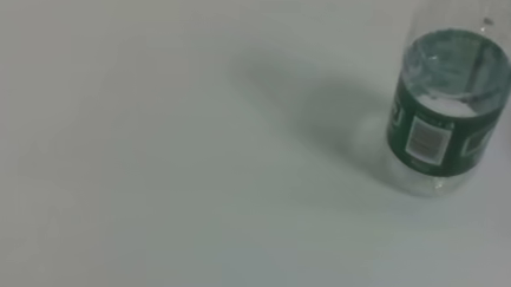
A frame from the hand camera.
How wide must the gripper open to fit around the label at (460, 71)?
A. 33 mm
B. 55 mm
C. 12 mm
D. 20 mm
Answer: B
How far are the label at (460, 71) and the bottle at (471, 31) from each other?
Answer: 19 mm
